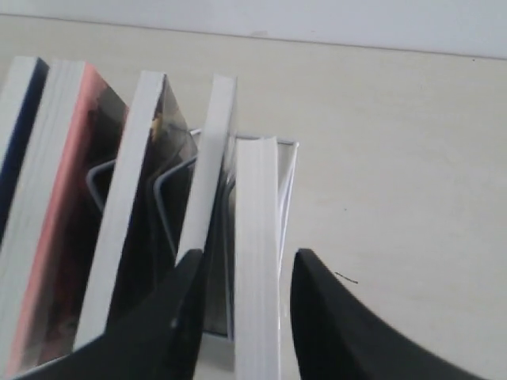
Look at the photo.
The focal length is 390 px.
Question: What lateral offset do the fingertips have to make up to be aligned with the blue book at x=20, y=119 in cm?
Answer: 11.1 to the left

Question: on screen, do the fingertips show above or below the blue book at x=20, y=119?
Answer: below

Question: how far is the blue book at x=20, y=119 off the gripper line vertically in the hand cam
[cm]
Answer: 3.0 up

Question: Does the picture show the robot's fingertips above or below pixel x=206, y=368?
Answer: above

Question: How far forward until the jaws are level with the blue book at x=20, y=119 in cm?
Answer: 8.8

